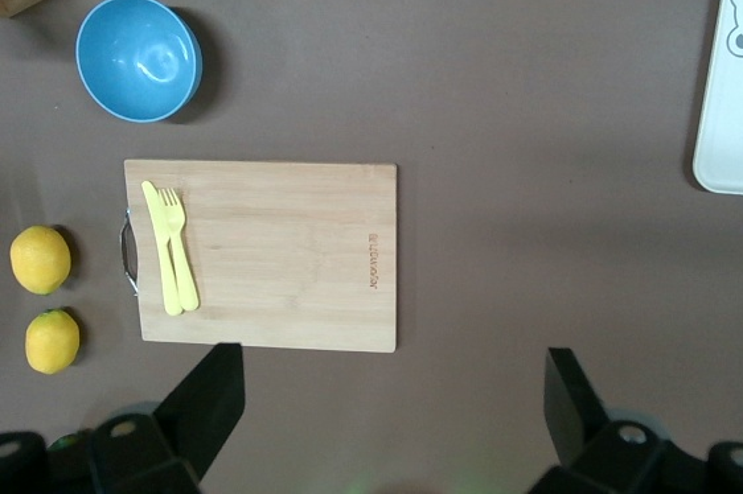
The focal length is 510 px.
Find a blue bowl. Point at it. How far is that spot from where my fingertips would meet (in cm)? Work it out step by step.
Where the fingertips would meet: pixel (395, 376), depth ≈ 16.4 cm
Blue bowl: pixel (139, 58), depth ≈ 58.0 cm
Forward = object depth - fingertip depth = 58.0 - 16.4 = 41.6 cm
Right of the fingertips ≈ -31.8 cm
Down from the fingertips ≈ -20.4 cm
Straight-line distance = sqrt(forward^2 + right^2 + down^2) = sqrt(41.6^2 + (-31.8)^2 + (-20.4)^2) = 56.2 cm
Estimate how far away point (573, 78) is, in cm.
58.2
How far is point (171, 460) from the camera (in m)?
0.092
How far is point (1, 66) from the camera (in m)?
0.608
